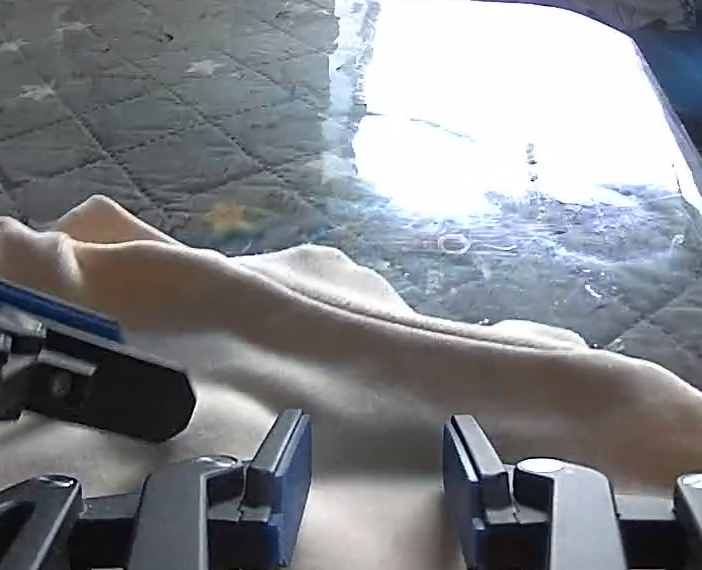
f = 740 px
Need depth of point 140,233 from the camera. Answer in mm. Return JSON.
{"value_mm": 243}
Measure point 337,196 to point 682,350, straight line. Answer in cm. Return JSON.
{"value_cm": 14.8}
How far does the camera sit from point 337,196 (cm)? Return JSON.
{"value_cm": 30.1}
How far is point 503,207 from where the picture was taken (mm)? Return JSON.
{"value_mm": 298}
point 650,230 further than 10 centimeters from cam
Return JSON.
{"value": true}
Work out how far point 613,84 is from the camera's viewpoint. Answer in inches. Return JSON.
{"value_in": 16.3}
